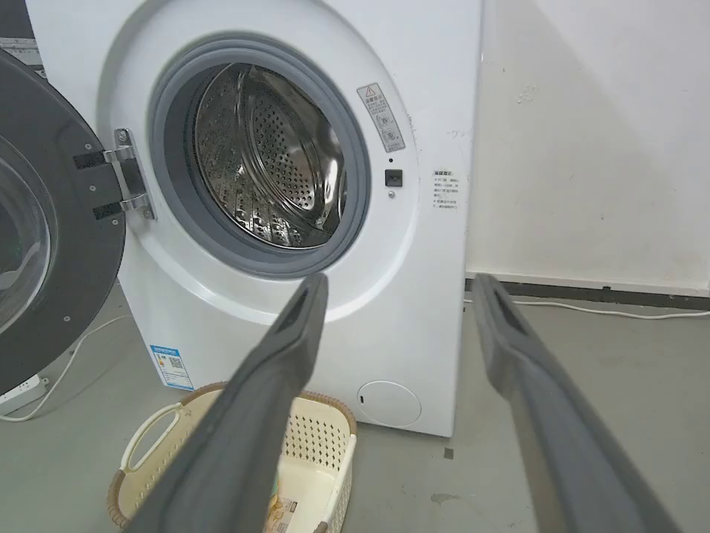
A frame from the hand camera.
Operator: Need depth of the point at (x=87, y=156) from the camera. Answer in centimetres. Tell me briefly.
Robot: Maybe 52.0 cm.
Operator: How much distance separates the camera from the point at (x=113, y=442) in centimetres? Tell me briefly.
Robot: Roughly 72.5 cm from the viewpoint.
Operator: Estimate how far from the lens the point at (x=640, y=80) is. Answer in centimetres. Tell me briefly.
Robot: Depth: 70.4 cm.
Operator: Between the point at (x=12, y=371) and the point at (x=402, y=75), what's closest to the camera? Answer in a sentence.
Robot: The nearer one is the point at (x=402, y=75).
